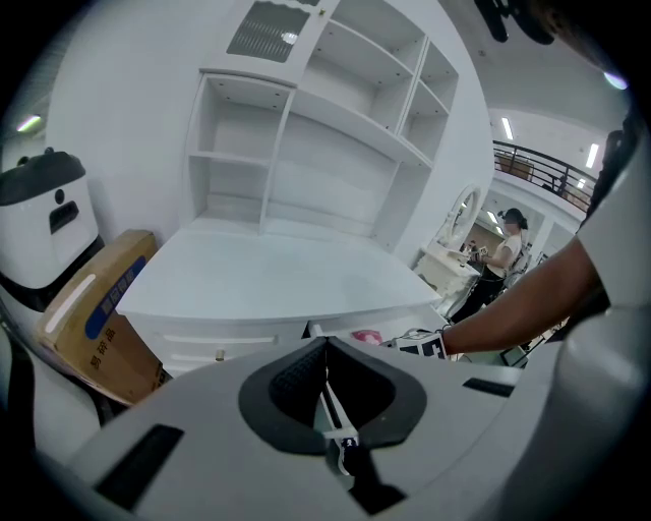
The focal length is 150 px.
Measured from the camera, the point at (x=246, y=127) is 485mm away.
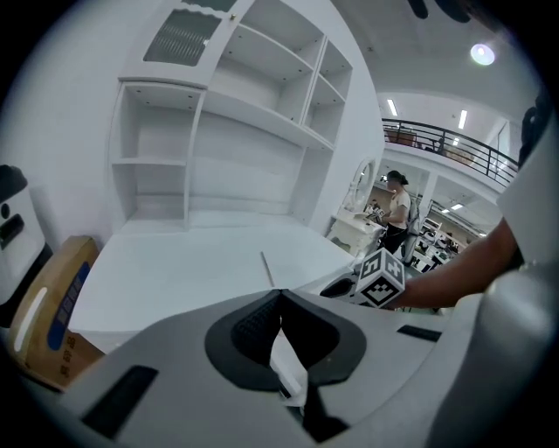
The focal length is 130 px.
Measured from the camera, the point at (x=243, y=164) is 696mm away.
